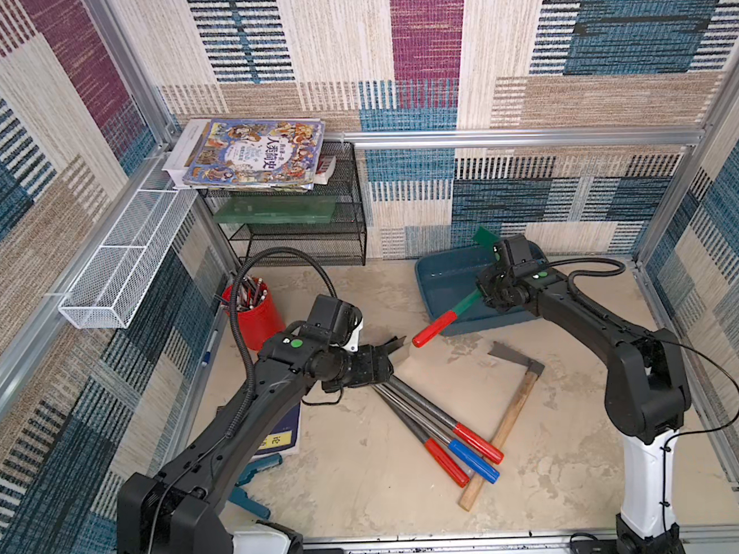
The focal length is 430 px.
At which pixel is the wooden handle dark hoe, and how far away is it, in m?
(534, 369), 0.982 m
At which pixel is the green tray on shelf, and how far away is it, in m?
(235, 209), 1.010 m
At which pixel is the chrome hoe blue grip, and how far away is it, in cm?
(473, 460), 82.1 cm
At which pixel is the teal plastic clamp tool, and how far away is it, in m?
(241, 497), 0.819 m
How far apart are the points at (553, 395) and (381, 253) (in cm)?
61.9
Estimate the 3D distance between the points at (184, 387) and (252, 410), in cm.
65.1
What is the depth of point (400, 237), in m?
1.212
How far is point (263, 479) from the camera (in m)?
0.860
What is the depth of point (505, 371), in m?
1.010
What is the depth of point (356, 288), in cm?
117.6
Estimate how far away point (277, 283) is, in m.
1.185
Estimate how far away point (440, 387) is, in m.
0.975
